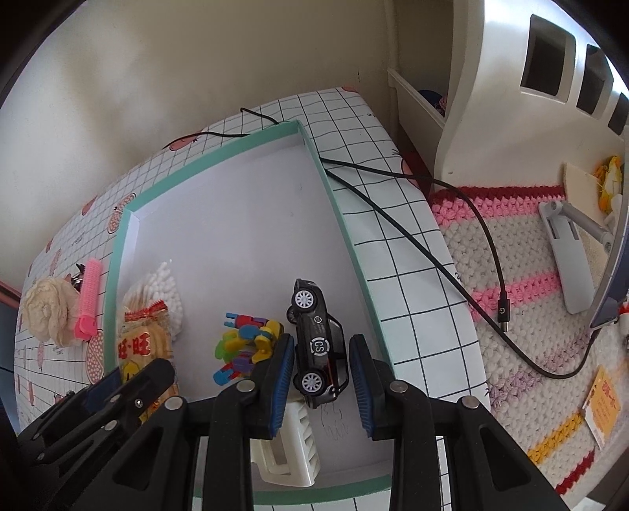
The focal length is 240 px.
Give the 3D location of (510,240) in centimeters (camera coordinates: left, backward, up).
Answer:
(-16.6, -16.0, 3.2)

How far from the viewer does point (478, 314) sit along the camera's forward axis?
143mm

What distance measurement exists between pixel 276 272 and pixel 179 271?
97 mm

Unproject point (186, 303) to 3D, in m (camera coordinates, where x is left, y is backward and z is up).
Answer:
(0.110, -0.179, -0.021)

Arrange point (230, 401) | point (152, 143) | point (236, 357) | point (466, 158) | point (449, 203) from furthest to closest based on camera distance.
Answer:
1. point (152, 143)
2. point (449, 203)
3. point (466, 158)
4. point (236, 357)
5. point (230, 401)

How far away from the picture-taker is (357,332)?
14.7 cm

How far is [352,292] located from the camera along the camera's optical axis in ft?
0.516

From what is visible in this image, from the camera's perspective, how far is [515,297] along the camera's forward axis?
0.145 metres

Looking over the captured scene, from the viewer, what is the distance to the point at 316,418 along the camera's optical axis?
0.132m

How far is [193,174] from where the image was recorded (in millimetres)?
219

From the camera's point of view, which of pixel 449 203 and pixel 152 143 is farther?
pixel 152 143

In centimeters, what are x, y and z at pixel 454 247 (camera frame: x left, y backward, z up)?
(-10.5, -16.7, 2.4)

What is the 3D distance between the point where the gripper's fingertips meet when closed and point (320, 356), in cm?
1.3

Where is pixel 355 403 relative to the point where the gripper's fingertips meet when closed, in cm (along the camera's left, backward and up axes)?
(-2.1, -0.2, -4.0)

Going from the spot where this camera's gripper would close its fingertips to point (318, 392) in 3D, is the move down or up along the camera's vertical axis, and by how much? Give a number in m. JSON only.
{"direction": "down", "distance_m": 0.020}

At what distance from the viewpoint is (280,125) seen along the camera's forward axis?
0.200m

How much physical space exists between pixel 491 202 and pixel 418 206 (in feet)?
0.241

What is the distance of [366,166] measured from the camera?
7.68 inches

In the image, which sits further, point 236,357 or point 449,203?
point 449,203

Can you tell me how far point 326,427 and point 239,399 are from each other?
84 millimetres

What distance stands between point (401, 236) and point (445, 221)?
0.138 ft

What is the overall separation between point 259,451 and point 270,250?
0.139 metres

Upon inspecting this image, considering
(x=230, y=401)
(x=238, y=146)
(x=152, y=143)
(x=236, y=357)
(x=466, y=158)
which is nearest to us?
(x=230, y=401)

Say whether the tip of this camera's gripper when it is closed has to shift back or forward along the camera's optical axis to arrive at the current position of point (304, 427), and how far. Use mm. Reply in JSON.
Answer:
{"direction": "back", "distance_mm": 19}

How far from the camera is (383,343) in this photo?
0.118m

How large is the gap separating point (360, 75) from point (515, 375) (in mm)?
469

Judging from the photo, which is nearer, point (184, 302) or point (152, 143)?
point (184, 302)
